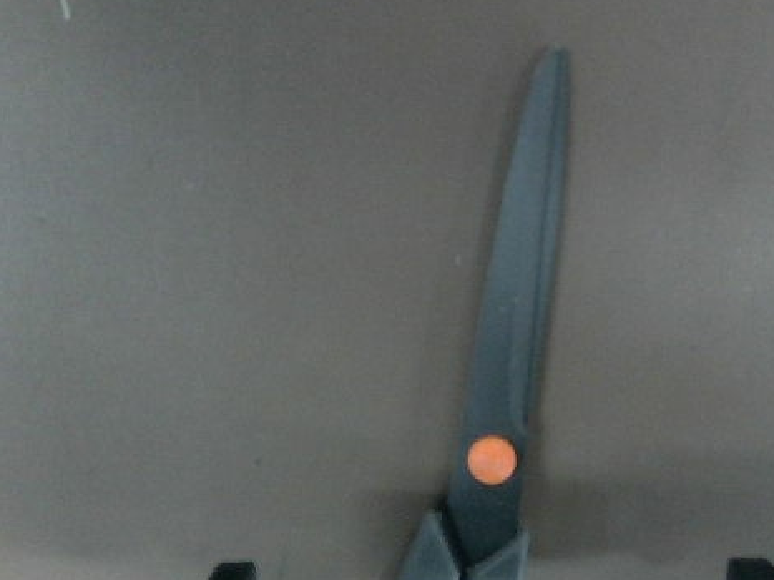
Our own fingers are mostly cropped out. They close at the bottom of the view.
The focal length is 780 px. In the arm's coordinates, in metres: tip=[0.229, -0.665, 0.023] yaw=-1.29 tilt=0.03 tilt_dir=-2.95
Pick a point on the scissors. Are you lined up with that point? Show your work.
Scissors: pixel (490, 537)
Where the gripper would land: (490, 564)
Offset right in the image ≈ -0.001 m
Offset up in the image ≈ 0.005 m
Image right, in the arm's axes = (cos(yaw), sin(yaw)) = (cos(-1.29), sin(-1.29)) = (0.277, -0.961)
Image up, in the arm's axes = (-sin(yaw), cos(yaw)) = (0.961, 0.277)
Move = offset right * image right + offset up * image up = -0.001 * (0.277, -0.961) + 0.005 * (0.961, 0.277) = (0.005, 0.002) m
Target = tip + move = (0.229, -0.665) + (0.005, 0.002) = (0.234, -0.663) m
Length of the move = sqrt(0.005^2 + 0.002^2) = 0.005 m
Lined up (within 0.02 m)? 0.005 < 0.02, so yes
